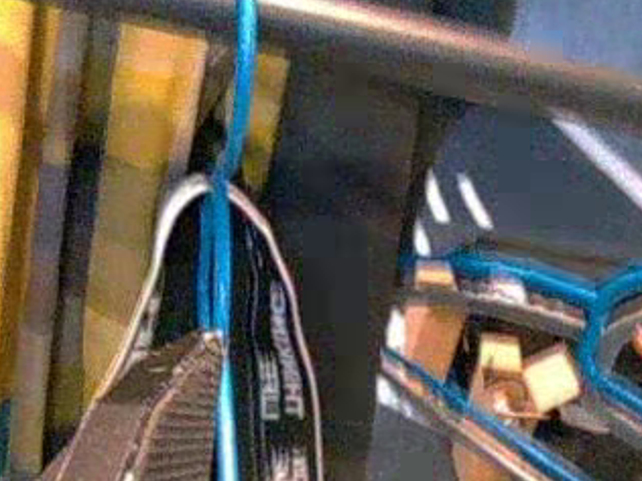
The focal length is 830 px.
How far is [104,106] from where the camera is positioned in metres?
0.30

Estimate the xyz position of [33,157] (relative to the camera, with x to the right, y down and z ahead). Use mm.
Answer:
(-100, -29, 298)

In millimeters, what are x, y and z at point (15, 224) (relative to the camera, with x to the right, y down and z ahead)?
(-109, -6, 306)

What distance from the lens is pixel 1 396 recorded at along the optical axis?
13.33 inches

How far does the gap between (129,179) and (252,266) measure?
57 mm

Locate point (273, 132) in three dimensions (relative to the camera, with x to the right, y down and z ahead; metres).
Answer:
(-0.017, -0.040, 0.307)

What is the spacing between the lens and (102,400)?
3.61 inches

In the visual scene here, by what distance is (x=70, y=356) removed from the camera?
341 mm

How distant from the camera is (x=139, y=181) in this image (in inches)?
12.26

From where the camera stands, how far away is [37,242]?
0.31 m

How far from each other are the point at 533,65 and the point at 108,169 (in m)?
0.16

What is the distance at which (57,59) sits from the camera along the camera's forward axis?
28.5 centimetres

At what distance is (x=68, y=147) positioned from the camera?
0.992 ft

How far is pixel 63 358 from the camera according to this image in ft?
1.12
